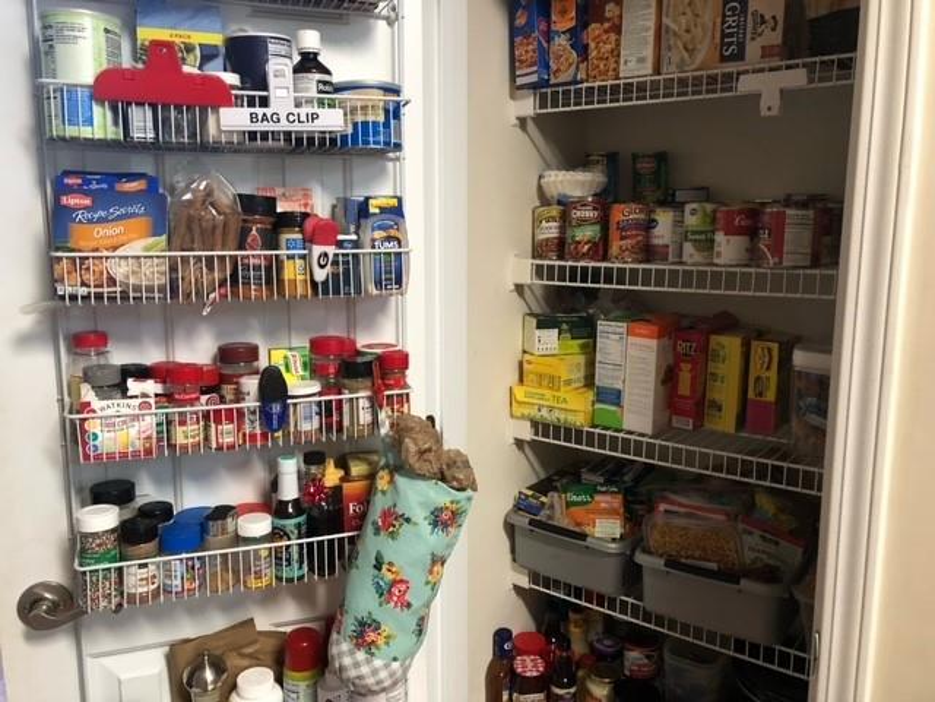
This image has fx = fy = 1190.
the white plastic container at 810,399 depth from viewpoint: 171.2 centimeters
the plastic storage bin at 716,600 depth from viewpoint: 181.3 centimeters
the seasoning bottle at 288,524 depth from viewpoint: 166.7 centimeters
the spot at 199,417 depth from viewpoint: 161.2 centimeters
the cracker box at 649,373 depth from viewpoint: 188.3 centimeters
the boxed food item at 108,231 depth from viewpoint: 153.2 centimeters
